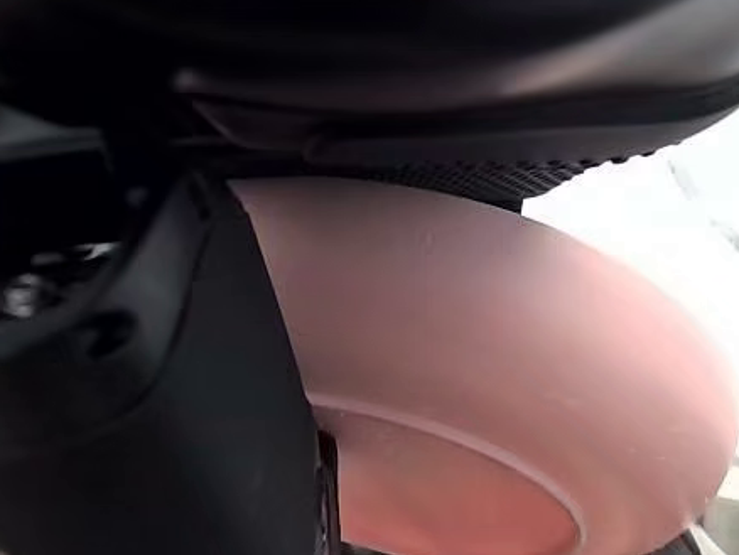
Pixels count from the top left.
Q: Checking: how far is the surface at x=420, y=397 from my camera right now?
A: ~0.081 metres
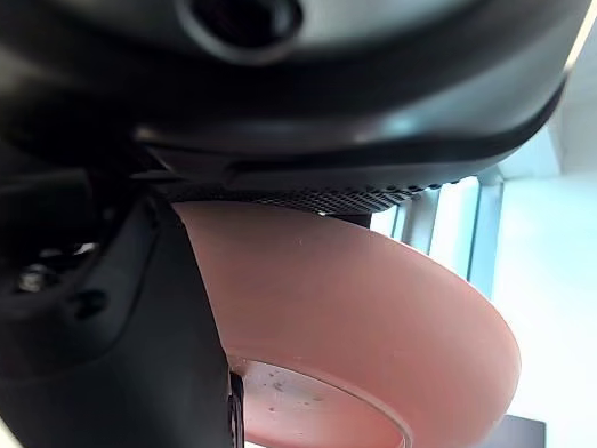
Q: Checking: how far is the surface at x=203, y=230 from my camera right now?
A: ~0.078 metres
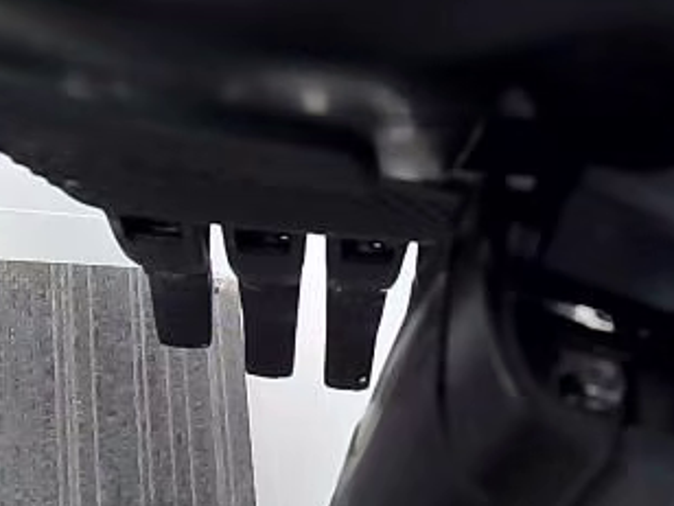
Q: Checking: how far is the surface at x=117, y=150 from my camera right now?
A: ~0.063 metres
